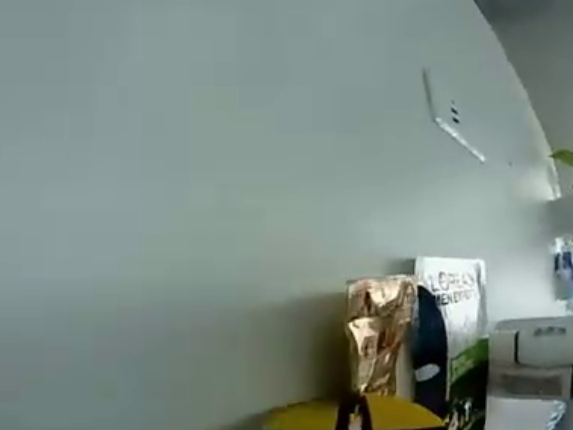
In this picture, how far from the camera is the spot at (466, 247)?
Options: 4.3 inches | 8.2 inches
8.2 inches
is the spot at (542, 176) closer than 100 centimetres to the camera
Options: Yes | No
Yes
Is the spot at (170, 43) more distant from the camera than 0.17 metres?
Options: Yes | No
No
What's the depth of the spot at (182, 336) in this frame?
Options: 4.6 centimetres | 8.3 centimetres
8.3 centimetres
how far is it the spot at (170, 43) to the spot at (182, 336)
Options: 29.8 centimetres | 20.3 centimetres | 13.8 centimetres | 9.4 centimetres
9.4 centimetres
